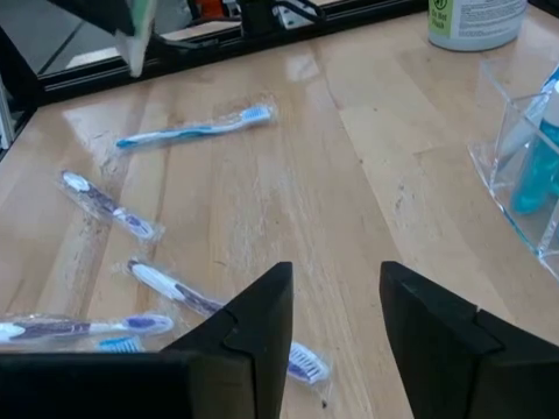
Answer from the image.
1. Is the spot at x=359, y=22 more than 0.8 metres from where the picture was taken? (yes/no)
No.
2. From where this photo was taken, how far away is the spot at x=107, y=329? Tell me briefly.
I'd estimate 0.264 metres.
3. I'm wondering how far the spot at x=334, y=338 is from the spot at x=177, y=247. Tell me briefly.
0.153 metres
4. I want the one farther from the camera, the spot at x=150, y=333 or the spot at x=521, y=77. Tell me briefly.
That's the spot at x=521, y=77.
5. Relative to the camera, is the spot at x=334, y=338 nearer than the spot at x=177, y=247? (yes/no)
Yes.
